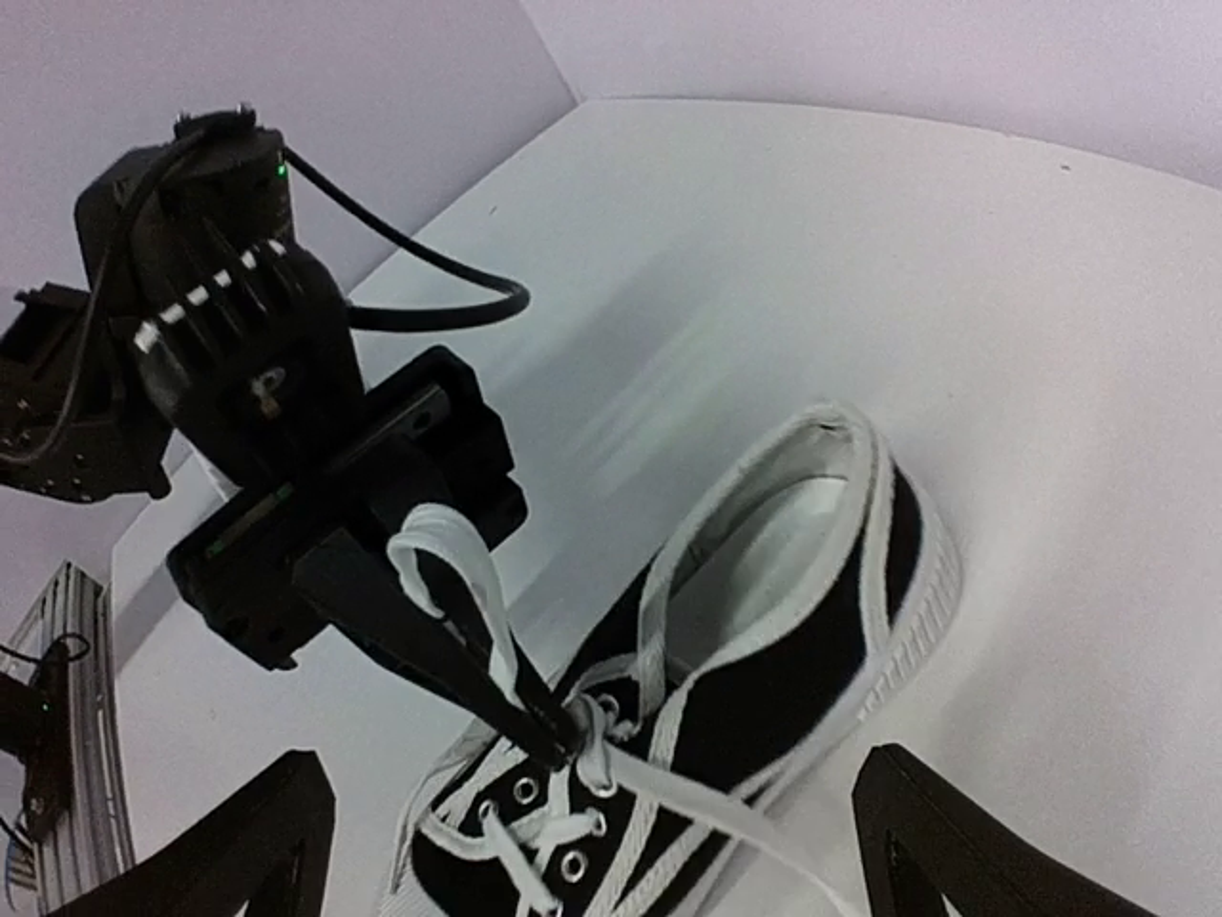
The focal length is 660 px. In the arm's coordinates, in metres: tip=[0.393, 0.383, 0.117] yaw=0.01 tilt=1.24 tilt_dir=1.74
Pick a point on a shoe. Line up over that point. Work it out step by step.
Shoe: at (799, 597)
Going straight down, the gripper lands at: (718, 846)
Gap right in the picture: about 0.032 m
Gap up in the picture: about 0.049 m
Picture right, in the arm's axes = (cos(yaw), sin(yaw)) = (cos(0.01), sin(0.01)) = (1.000, 0.010)
Picture up, in the arm's axes = (-sin(yaw), cos(yaw)) = (-0.010, 1.000)
Move = gap right * picture right + gap up * picture up = 0.032 * (1.000, 0.010) + 0.049 * (-0.010, 1.000) = (0.032, 0.049) m
New position = tip + move = (0.393, 0.383) + (0.032, 0.049) = (0.425, 0.432) m
Distance to move = sqrt(0.032^2 + 0.049^2) = 0.059 m
Lined up to begin with (within 0.02 m)? 0.059 >= 0.02, so no
